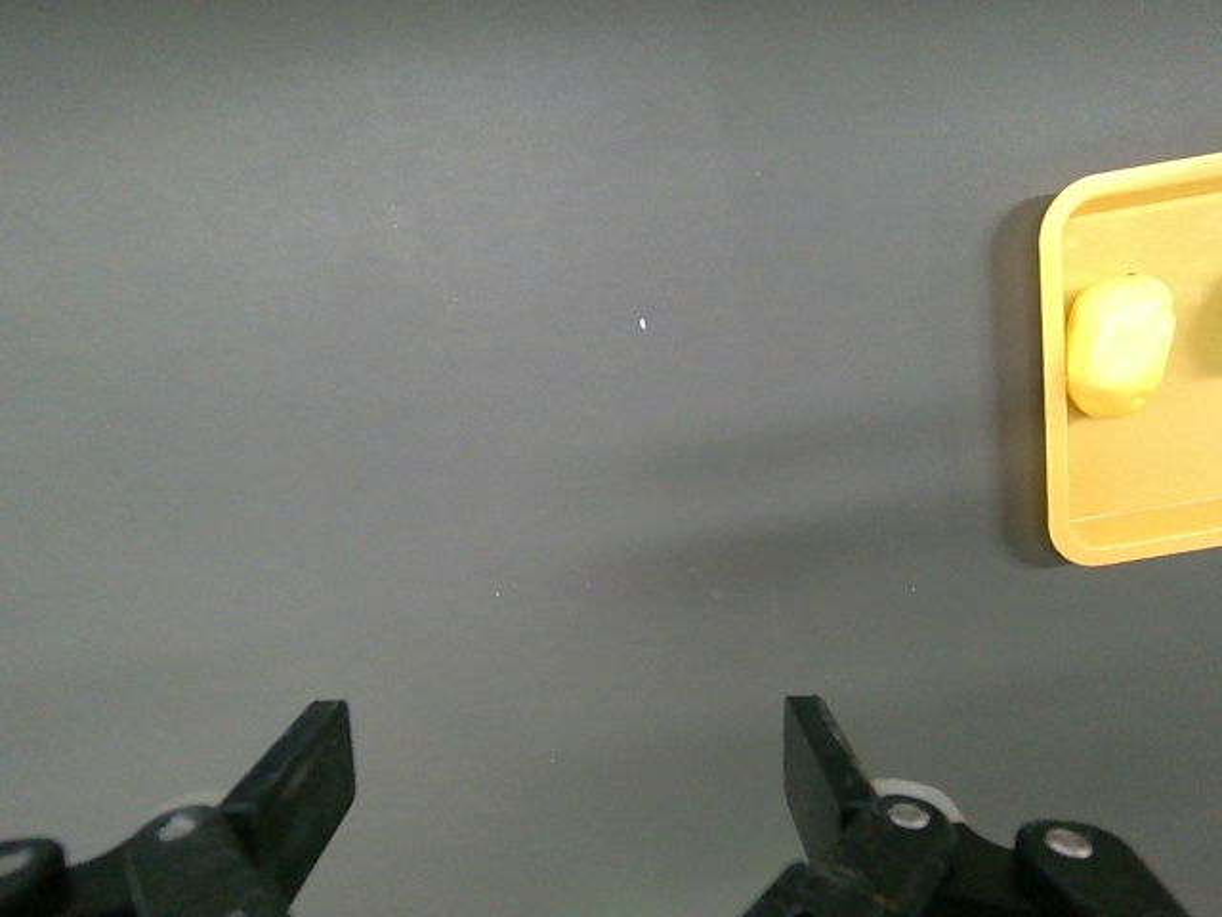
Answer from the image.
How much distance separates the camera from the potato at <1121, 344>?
45.9 cm
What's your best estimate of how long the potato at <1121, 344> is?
9.0 cm
